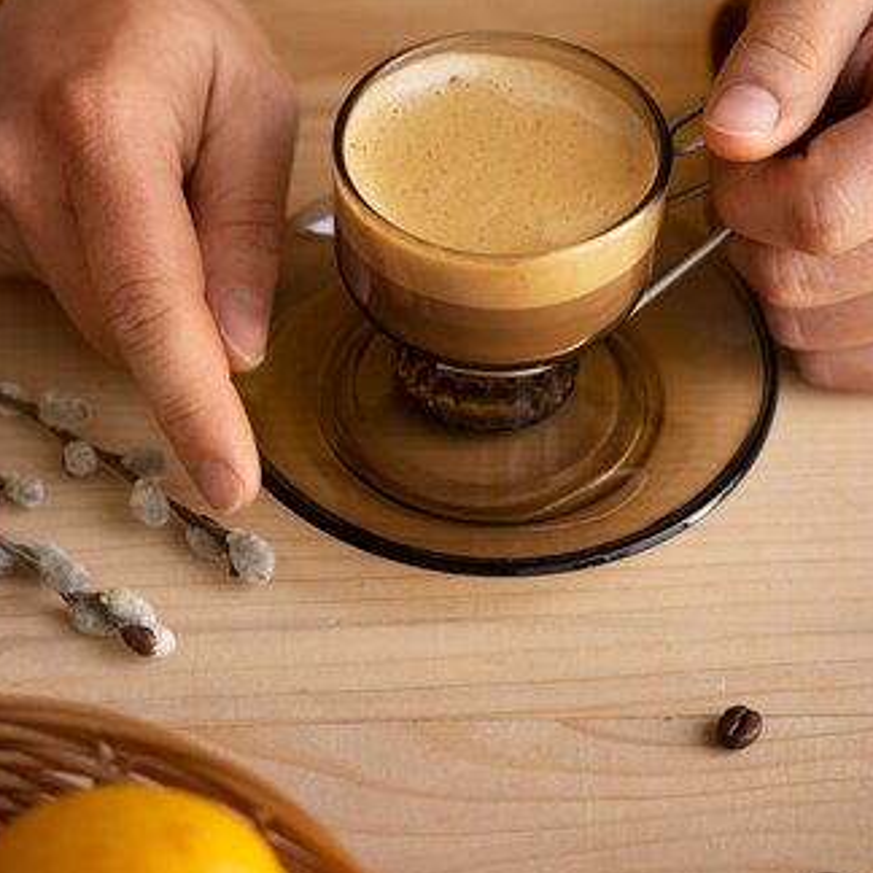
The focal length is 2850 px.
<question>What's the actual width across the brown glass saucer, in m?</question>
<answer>0.117 m</answer>
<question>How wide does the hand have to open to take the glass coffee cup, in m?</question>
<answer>0.084 m</answer>
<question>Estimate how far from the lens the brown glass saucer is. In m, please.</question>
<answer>0.636 m</answer>
